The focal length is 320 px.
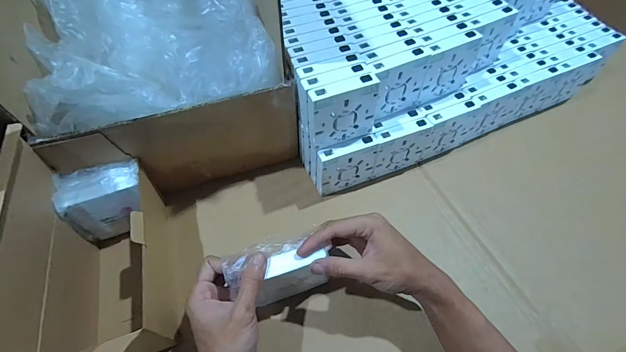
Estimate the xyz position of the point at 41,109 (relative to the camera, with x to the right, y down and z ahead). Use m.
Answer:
(-0.295, -0.073, 0.351)

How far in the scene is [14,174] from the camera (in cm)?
30.3

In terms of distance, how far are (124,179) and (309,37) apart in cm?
29.6

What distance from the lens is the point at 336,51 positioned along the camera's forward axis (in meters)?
0.42

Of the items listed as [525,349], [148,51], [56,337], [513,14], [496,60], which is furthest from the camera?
[496,60]

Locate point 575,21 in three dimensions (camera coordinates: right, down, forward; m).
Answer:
(0.486, -0.286, 0.600)

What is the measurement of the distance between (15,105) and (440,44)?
0.49 m

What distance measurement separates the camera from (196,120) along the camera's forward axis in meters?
0.41

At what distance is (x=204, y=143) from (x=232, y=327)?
250 millimetres

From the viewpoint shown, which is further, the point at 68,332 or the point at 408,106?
the point at 408,106

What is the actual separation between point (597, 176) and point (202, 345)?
32.68 inches

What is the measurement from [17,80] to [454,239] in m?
0.57

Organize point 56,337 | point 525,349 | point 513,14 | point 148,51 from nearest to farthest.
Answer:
point 56,337 → point 525,349 → point 148,51 → point 513,14

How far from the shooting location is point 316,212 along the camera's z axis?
47.2 cm

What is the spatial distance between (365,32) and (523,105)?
318mm

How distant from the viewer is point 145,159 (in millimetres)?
426

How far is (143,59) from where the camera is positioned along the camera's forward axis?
41.7 centimetres

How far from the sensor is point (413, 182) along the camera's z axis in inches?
20.33

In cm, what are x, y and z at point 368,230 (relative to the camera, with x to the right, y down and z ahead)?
(5.8, 5.8, 34.4)

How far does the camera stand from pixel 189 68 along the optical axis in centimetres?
37.3

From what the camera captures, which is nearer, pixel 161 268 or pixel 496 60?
pixel 161 268

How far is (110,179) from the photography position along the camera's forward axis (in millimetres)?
391

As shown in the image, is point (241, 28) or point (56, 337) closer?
point (56, 337)
